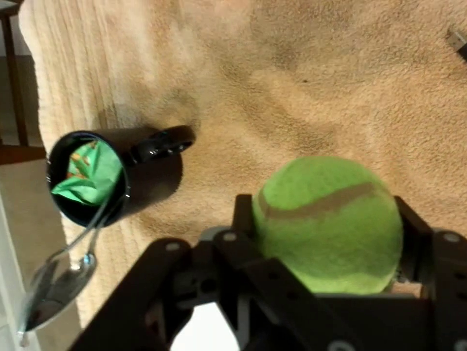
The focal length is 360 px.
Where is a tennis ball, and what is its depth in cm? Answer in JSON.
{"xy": [328, 225], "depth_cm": 13.2}
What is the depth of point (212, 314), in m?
0.392
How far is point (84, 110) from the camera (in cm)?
39.5
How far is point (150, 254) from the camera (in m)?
0.110
